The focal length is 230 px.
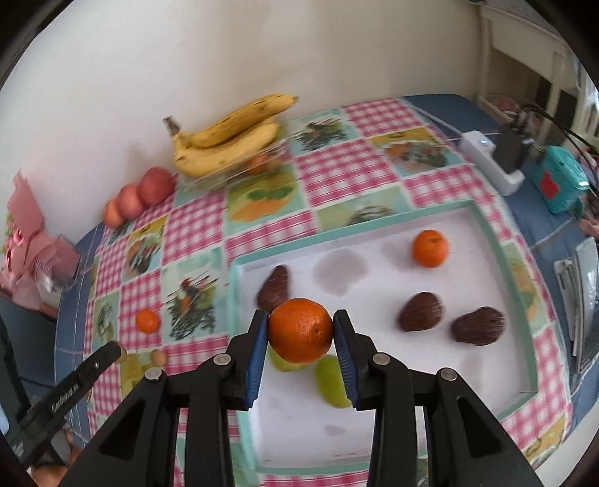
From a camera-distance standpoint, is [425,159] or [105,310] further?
[105,310]

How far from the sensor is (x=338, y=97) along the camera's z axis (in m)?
0.37

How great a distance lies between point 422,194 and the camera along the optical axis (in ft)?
0.81

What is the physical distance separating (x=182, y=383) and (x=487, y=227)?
0.928 ft

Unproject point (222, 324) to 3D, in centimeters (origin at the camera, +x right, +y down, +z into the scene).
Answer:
(-8.7, 7.7, 24.9)

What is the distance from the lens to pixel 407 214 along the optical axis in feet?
0.71

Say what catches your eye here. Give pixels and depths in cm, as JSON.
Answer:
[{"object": "tray", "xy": [462, 262], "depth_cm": 20.1}, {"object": "orange", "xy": [300, 329], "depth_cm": 10.3}]

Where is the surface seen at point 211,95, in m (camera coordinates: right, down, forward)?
(-0.161, -0.299, 0.325)

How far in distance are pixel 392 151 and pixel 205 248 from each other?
0.992ft

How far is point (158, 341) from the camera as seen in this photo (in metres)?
0.26

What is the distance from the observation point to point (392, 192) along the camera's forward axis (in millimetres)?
257

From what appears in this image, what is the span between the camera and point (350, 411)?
0.17m

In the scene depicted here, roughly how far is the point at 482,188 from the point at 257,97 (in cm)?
40.2

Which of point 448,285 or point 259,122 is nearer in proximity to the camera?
point 448,285

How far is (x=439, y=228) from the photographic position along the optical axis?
224 millimetres

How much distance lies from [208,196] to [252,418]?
0.33 meters

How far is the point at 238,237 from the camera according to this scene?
290mm

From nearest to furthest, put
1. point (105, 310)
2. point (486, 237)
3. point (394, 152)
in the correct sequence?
point (486, 237)
point (394, 152)
point (105, 310)
